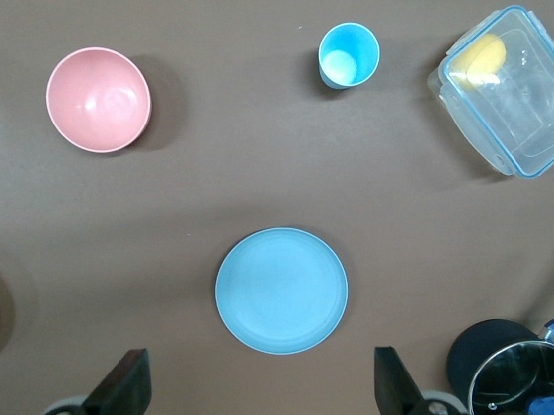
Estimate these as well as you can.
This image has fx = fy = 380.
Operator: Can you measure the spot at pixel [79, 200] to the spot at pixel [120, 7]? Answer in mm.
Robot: 285 mm.
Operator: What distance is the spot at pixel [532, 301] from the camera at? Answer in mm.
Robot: 594 mm.
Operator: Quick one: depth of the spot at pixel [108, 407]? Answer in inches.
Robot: 4.5 in.
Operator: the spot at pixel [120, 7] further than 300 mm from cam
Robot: Yes.
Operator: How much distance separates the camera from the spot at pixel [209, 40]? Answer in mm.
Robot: 553 mm.
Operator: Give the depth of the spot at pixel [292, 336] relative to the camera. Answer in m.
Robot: 0.600 m.
